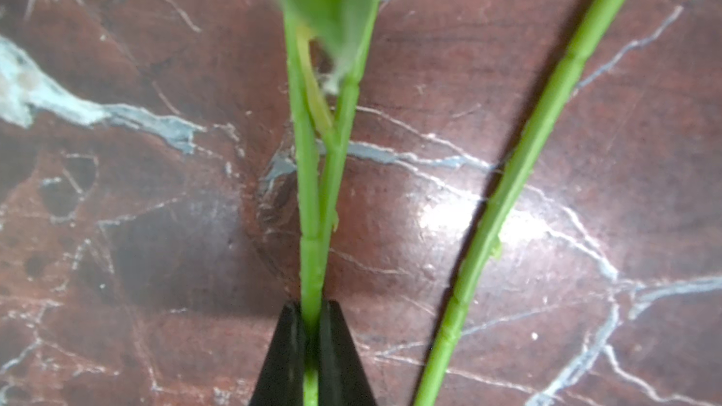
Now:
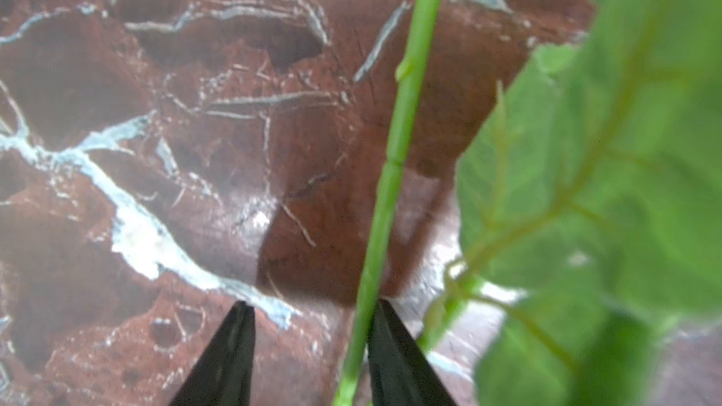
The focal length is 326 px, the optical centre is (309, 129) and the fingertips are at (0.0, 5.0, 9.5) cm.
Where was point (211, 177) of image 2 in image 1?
out of view
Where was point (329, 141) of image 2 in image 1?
out of view
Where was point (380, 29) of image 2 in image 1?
out of view
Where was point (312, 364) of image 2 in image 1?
[232, 193]
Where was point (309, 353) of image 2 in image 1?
[225, 179]
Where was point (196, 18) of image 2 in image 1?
out of view
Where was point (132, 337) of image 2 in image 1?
[23, 211]
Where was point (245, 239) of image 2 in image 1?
[118, 44]
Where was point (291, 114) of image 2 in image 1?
out of view
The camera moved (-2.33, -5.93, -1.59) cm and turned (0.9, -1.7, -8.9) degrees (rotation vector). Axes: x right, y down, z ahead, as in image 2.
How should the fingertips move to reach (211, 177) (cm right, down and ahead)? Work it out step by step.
In image 1: out of view, so can't triangulate
Estimated depth ≈ 9.9 cm
Right of the camera = (x − centre x) × depth ÷ focal length = (211 − 309) × 9.9 ÷ 326 = -3.0 cm
Down from the camera = (y − centre y) × depth ÷ focal length = (177 − 129) × 9.9 ÷ 326 = 1.5 cm
Offset = (right, down, depth) − fingertips = (-3.0, 1.5, 9.9) − (0.0, 5.0, 9.5) = (-3.0, -3.5, 0.4) cm
Is that point where the fingertips would close? no
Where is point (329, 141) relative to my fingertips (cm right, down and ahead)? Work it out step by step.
In image 1: out of view, so can't triangulate
Estimated depth ≈ 9.2 cm
Right of the camera = (x − centre x) × depth ÷ focal length = (329 − 309) × 9.2 ÷ 326 = 0.6 cm
Down from the camera = (y − centre y) × depth ÷ focal length = (141 − 129) × 9.2 ÷ 326 = 0.3 cm
Offset = (right, down, depth) − fingertips = (0.6, 0.3, 9.2) − (0.0, 5.0, 9.5) = (0.6, -4.7, -0.3) cm
Is that point where the fingertips would close? no
